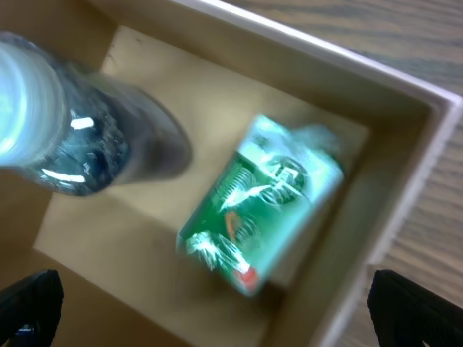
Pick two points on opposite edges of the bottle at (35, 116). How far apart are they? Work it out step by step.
Physical size ≈ 4.4 cm
Endpoints: (17, 171), (55, 57)
Apparent size = sqrt((55 - 17)^2 + (171 - 57)^2) = 120 px
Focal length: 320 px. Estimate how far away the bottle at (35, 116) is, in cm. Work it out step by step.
Depth = focal length * physical size / apparent size = 320 * 4.4 / 120 = 11.7 cm
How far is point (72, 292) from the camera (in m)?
0.225
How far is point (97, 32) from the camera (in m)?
0.212
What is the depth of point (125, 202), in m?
0.233
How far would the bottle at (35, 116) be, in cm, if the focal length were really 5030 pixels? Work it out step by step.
Depth = focal length * physical size / apparent size = 5030 * 4.4 / 120 = 184.4 cm
